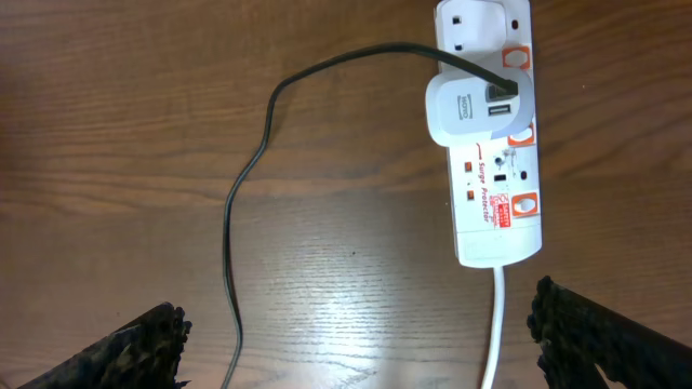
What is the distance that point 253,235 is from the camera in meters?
0.335

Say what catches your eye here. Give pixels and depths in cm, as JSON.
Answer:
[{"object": "socket", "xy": [492, 205], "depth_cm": 26.7}, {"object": "white adapter", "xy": [470, 108], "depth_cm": 22.7}]

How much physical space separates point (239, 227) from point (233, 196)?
3.1 centimetres

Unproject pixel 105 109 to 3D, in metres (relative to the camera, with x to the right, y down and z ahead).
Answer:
(-0.233, -0.081, 0.341)

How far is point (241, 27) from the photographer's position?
0.998ft

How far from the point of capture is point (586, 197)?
278 millimetres

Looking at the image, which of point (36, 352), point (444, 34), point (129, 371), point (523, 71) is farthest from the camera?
point (36, 352)

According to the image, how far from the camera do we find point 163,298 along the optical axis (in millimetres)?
367

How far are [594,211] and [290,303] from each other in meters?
0.276

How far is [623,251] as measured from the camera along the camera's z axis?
28.0 centimetres

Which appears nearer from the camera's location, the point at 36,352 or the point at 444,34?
the point at 444,34

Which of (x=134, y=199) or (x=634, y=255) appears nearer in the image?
(x=634, y=255)

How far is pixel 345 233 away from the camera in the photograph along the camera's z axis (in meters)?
0.319

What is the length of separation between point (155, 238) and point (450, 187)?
0.292 meters

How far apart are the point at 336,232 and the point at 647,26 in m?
0.284

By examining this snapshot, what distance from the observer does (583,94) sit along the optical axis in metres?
0.267

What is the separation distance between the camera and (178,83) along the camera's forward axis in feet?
1.060

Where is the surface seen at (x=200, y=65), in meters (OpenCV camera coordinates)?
(-0.129, -0.115, 0.316)
